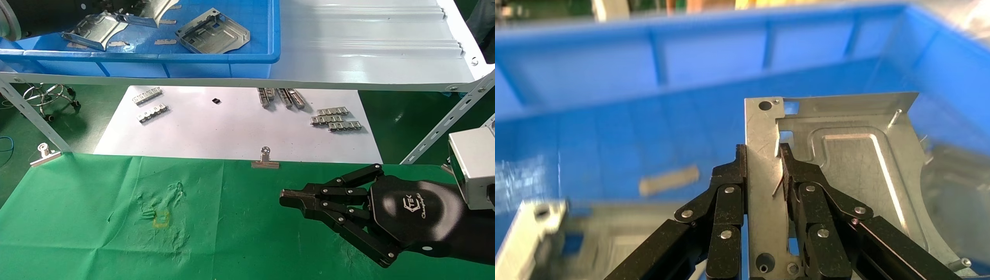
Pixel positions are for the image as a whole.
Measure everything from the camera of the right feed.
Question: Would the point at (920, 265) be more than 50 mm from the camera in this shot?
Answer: Yep.

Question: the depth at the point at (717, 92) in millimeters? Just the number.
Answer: 336

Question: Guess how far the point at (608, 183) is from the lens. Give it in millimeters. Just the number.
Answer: 239

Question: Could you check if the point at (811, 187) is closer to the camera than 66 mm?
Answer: Nope.

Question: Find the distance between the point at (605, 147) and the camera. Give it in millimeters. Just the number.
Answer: 266

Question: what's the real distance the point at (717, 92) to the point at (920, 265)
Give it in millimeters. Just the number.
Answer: 284

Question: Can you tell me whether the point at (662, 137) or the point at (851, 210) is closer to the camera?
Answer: point at (851, 210)

